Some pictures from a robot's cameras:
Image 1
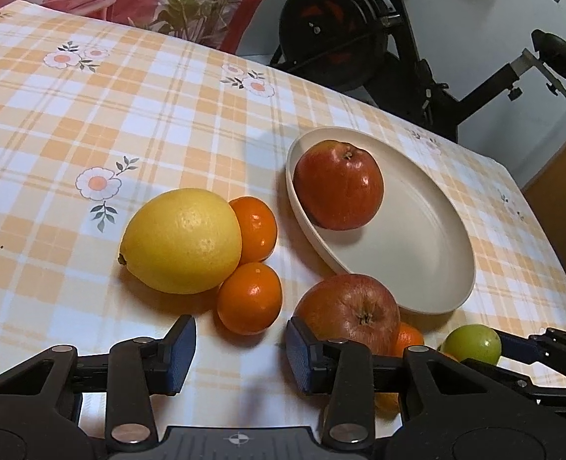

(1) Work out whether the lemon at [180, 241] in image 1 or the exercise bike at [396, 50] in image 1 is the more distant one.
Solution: the exercise bike
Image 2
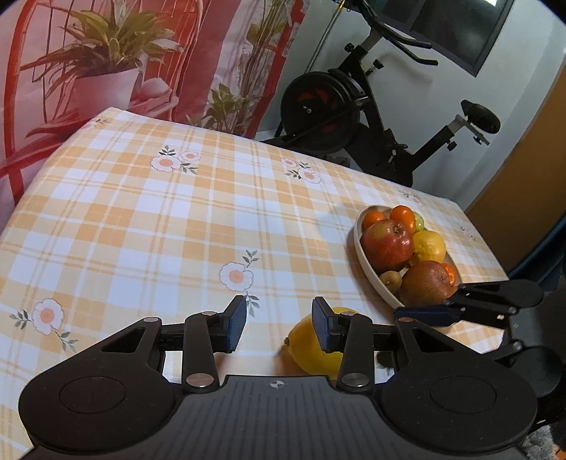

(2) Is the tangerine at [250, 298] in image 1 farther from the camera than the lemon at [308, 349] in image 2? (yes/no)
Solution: yes
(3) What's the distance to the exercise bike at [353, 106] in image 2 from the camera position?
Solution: 113.8 cm
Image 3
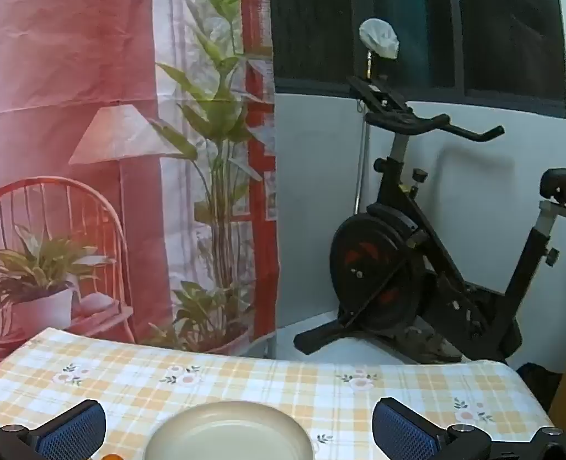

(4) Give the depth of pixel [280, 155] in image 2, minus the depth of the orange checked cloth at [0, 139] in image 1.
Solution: 20.8 cm
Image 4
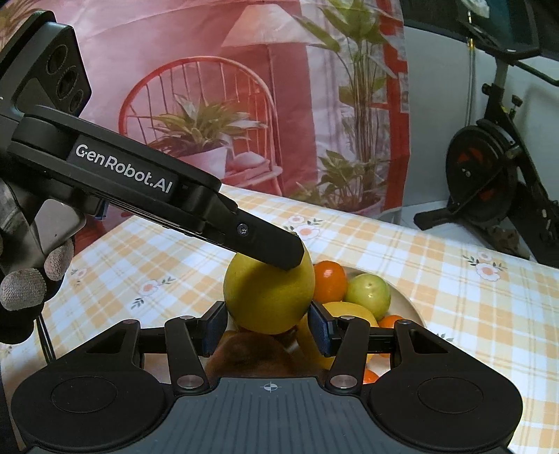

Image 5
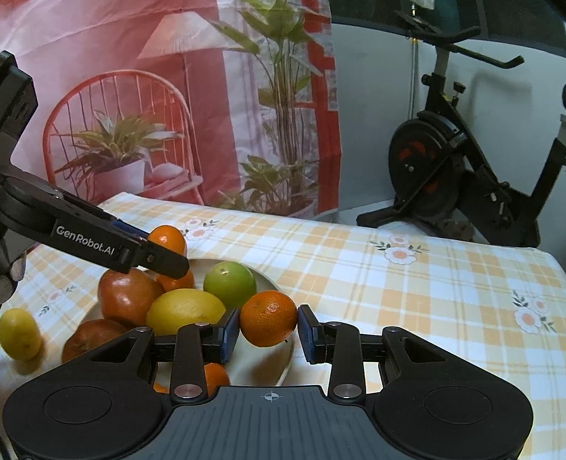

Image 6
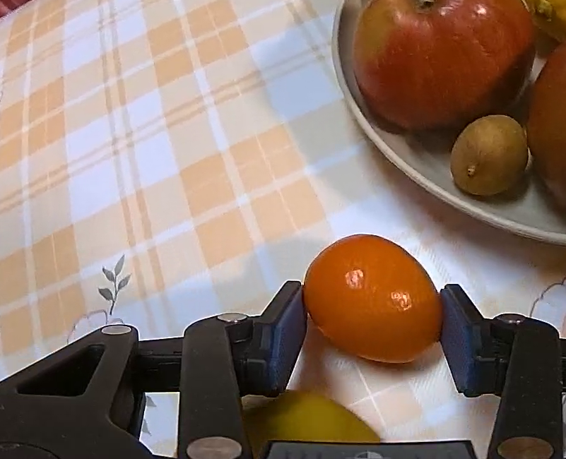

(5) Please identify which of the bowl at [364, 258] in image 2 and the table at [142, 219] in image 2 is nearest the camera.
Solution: the table
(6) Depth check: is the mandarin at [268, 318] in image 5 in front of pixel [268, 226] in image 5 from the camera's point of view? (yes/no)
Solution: yes
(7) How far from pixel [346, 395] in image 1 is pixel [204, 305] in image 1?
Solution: 14.4 cm
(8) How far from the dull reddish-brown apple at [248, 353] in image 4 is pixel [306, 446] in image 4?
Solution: 12.7 cm
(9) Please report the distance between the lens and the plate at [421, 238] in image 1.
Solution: 33.5 cm
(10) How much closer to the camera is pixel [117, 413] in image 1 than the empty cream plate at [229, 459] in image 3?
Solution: 36.2 cm
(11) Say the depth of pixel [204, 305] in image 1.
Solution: 20.7 cm
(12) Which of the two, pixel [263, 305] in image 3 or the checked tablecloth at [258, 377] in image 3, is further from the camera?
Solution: pixel [263, 305] in image 3
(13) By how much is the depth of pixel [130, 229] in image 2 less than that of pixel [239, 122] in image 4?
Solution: 39.4 cm
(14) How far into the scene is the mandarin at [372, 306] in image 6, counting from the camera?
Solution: 13.8 cm
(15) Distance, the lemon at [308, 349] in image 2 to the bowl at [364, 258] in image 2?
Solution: 14.2 cm
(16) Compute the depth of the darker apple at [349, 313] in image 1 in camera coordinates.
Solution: 17.8 cm
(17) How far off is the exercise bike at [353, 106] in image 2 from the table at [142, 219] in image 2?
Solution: 121.7 cm
